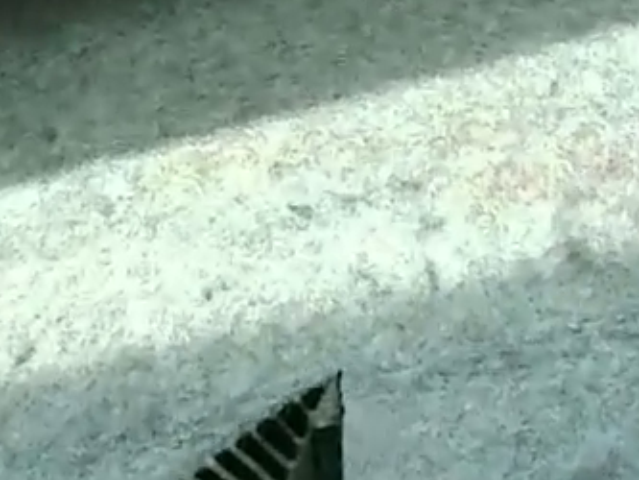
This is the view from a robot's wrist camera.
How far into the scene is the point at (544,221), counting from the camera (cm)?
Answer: 26.4
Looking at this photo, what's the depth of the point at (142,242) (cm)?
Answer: 29.1
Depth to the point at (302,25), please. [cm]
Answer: 33.5
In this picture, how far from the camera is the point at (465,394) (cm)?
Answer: 23.9
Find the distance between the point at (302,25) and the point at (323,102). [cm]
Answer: 4.2
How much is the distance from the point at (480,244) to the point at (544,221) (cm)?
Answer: 2.1
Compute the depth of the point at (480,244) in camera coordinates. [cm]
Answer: 26.4
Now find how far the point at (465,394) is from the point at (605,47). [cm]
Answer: 13.9
